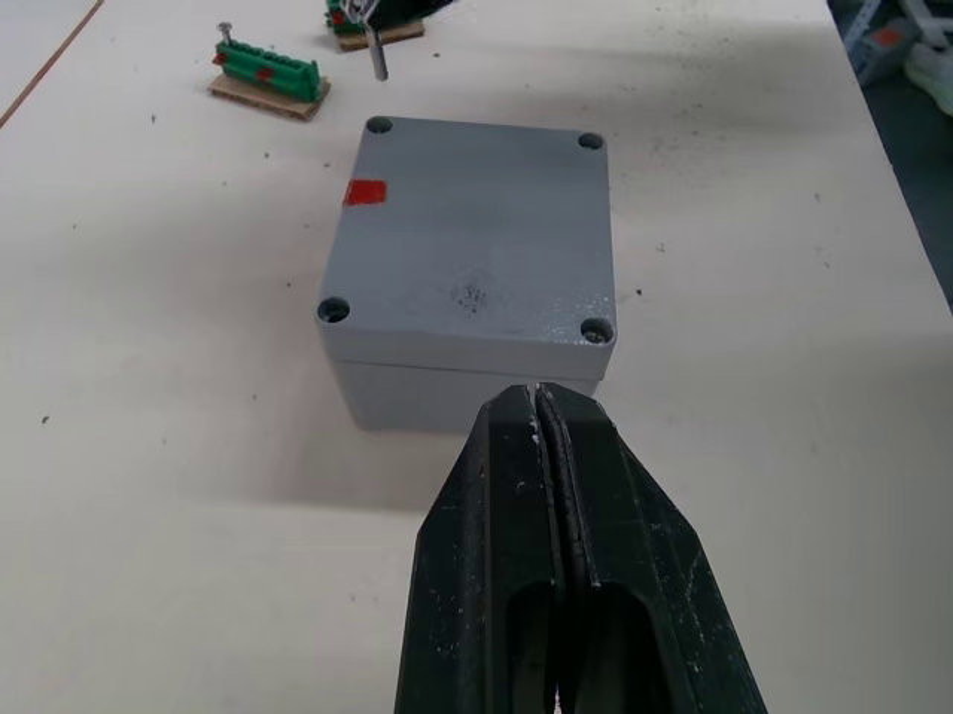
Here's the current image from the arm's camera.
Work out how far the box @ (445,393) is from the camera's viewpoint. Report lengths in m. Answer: 0.156 meters
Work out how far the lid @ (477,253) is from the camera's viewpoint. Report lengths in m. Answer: 0.147 meters
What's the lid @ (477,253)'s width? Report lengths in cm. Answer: 7.0 centimeters
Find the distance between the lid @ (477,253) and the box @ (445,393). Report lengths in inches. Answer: 1.5 inches
